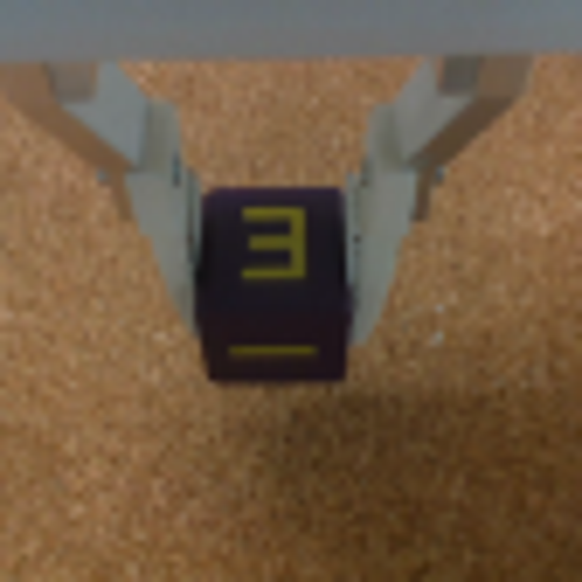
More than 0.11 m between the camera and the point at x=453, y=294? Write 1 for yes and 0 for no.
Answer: 1
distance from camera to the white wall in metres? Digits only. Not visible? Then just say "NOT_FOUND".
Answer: NOT_FOUND
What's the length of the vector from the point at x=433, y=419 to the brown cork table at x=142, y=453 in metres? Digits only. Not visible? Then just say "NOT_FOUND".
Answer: 0.096
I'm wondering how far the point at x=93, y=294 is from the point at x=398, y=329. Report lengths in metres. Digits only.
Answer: 0.115
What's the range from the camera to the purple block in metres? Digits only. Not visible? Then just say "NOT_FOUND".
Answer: 0.175
